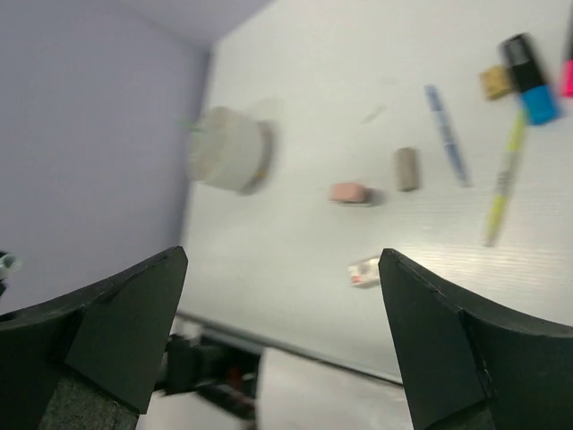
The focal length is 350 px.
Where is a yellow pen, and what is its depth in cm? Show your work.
Location: (506, 176)
Opposite edges: (486, 245), (524, 113)
Size in the image = √((524 - 486)² + (245 - 113)²) = 137 px
True size ≈ 14.1 cm
Distance from the camera = focal length × true size / size in the image = 350 × 14.1 / 137 = 36.0 cm
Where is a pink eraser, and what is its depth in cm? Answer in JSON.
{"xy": [351, 192], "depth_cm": 45.1}
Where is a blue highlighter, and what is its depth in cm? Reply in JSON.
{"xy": [525, 75], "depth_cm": 35.0}
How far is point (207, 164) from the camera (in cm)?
66.6
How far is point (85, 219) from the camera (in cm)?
74.4
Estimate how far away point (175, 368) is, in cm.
51.5
